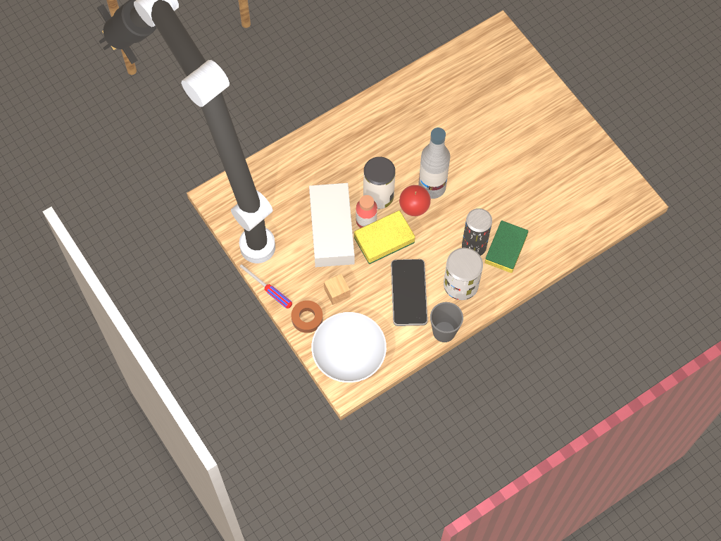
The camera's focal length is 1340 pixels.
Straight-line distance, the cup located at (x=446, y=321) to the can located at (x=462, y=273)?
[A] 12 centimetres
[B] 3 centimetres
[C] 26 centimetres
[D] 6 centimetres

[A] 12 centimetres

Work out how far the cube located at (x=336, y=289) is from the camera's viewpoint.
[A] 440 centimetres
[B] 276 centimetres
[C] 173 centimetres
[D] 703 centimetres

[B] 276 centimetres

Which one is more in the foreground, the spot at (x=243, y=167) or the spot at (x=412, y=6)?
[A] the spot at (x=243, y=167)
[B] the spot at (x=412, y=6)

[A] the spot at (x=243, y=167)

The spot at (x=396, y=303) from the cube located at (x=336, y=289), distance?
[A] 13 centimetres
[B] 18 centimetres

[A] 13 centimetres

What's the camera depth reading for the cup located at (x=446, y=321)?
[A] 496 centimetres
[B] 277 centimetres

[B] 277 centimetres

i need the depth for the spot at (x=244, y=246)
[A] 280 centimetres
[B] 191 centimetres

[A] 280 centimetres

Depth to the can located at (x=462, y=273), please.
[A] 61 centimetres
[B] 164 centimetres
[C] 100 centimetres
[D] 270 centimetres

[D] 270 centimetres

